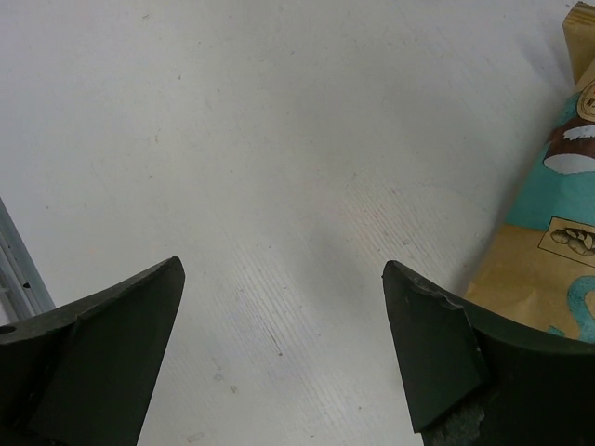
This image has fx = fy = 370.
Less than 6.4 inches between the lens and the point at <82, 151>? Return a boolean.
False
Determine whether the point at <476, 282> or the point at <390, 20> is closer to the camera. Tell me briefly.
It's the point at <476, 282>.
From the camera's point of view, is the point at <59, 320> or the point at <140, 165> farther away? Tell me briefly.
My answer is the point at <140, 165>.
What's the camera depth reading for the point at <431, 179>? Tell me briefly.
Roughly 11.0 inches.
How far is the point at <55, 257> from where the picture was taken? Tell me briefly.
About 12.6 inches.
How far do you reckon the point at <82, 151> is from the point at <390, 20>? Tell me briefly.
11.3 inches or so.
